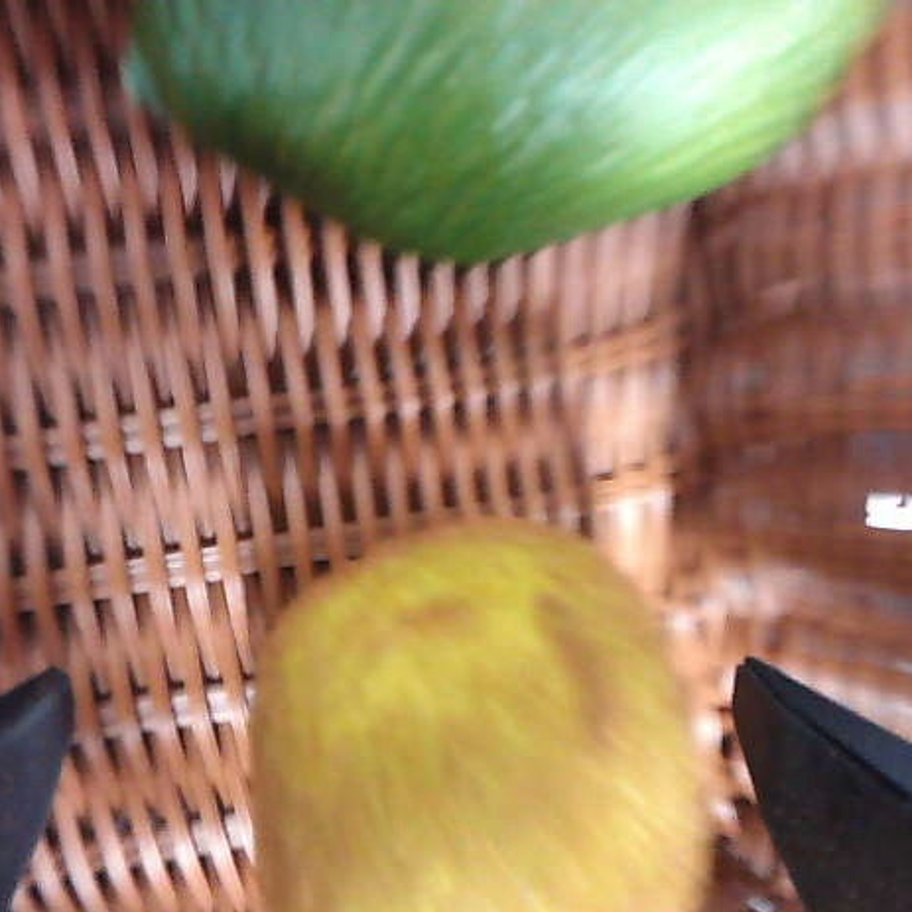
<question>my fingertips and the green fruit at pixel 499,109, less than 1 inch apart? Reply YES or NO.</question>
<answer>NO.</answer>
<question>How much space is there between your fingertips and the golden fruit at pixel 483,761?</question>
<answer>Around 30 millimeters.</answer>
